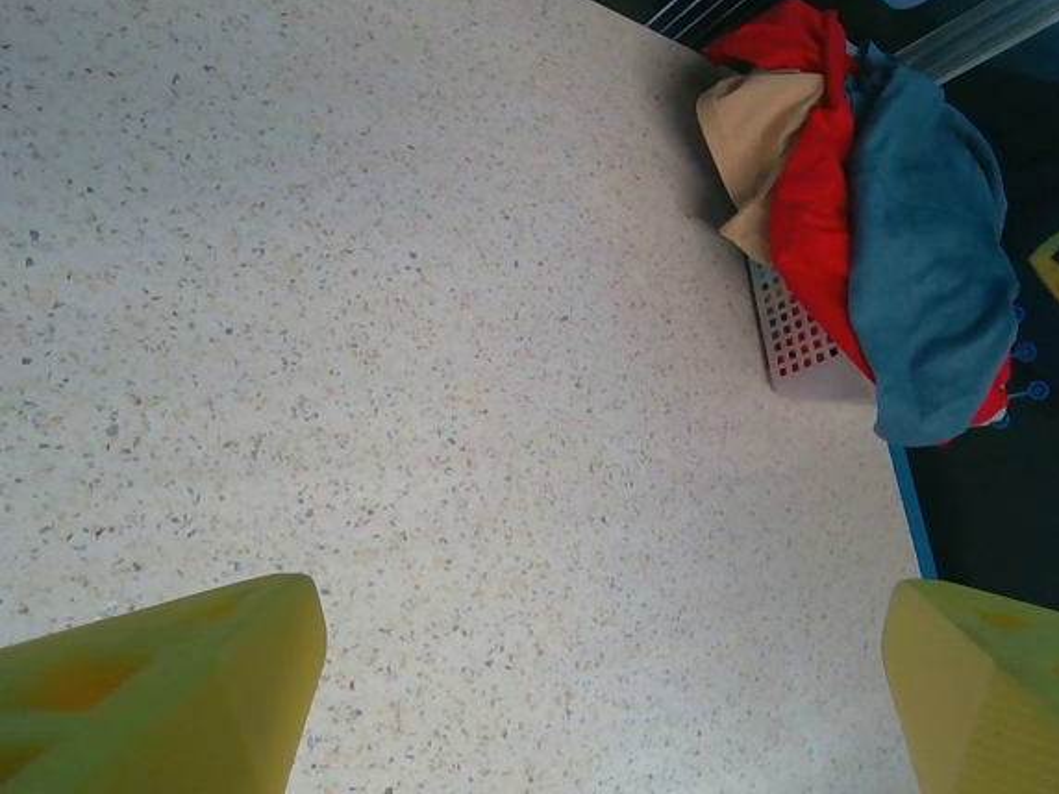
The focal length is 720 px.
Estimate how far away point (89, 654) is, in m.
0.071
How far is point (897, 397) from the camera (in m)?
0.484
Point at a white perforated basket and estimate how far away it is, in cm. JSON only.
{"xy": [808, 367], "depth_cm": 55.8}
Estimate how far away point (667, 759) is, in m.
0.416
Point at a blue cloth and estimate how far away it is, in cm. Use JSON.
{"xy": [932, 293], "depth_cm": 50.3}
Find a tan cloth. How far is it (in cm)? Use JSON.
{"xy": [754, 113], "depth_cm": 53.6}
